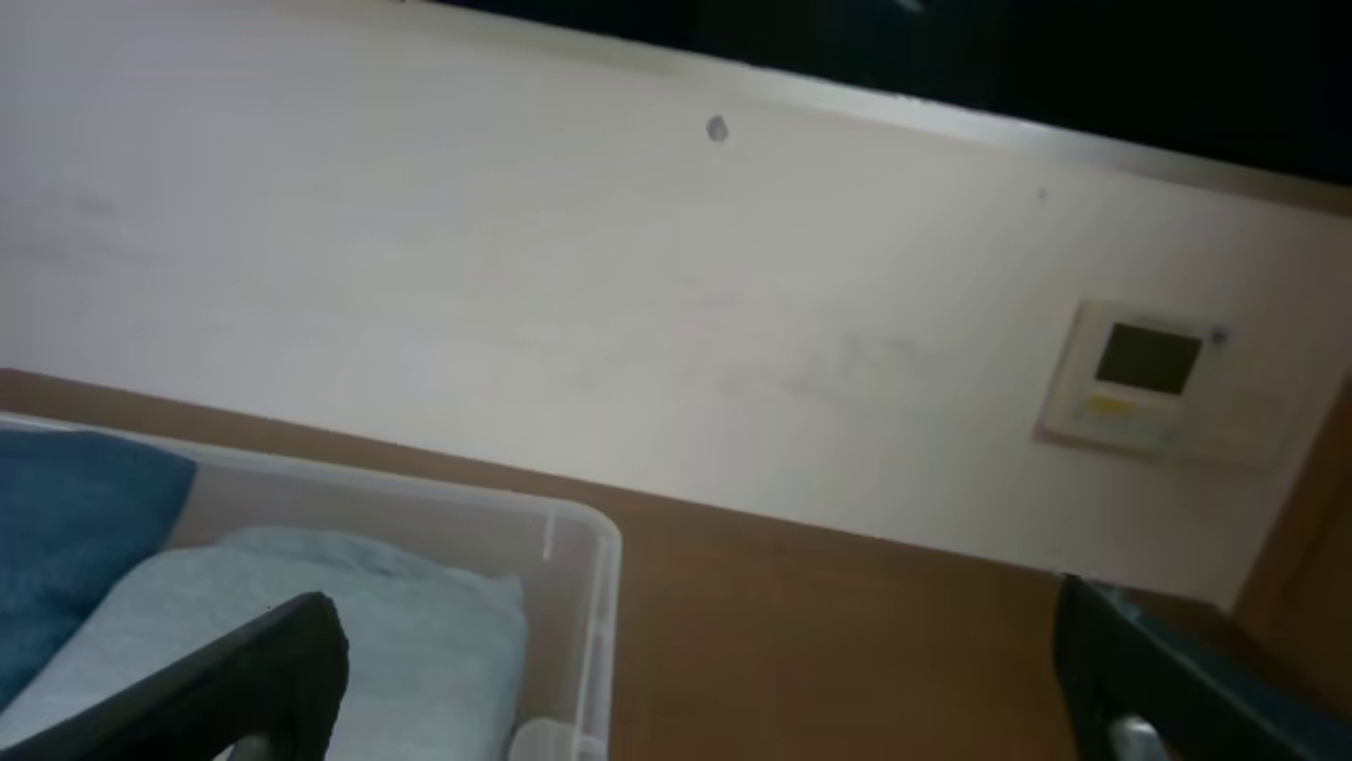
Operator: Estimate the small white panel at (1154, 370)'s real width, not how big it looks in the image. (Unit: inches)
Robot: 5.0 inches
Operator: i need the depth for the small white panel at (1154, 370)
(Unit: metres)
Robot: 0.595 metres
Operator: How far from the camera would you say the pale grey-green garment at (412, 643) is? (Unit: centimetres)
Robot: 24.6 centimetres
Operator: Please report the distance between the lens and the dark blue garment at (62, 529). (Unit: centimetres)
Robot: 24.2 centimetres
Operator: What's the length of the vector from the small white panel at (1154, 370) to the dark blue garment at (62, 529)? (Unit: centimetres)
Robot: 73.4 centimetres
